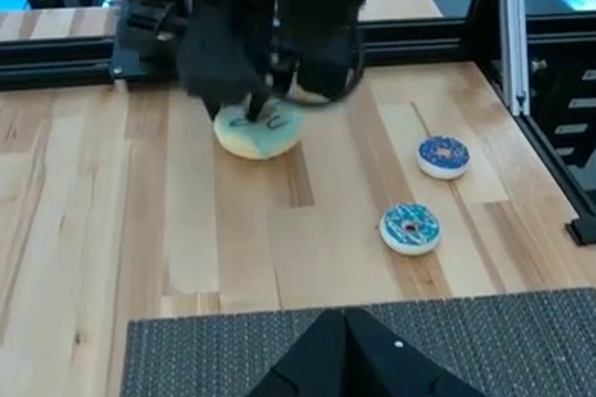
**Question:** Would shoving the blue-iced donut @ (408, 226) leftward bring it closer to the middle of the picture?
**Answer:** Yes

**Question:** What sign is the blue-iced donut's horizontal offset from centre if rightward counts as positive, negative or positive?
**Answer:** Positive

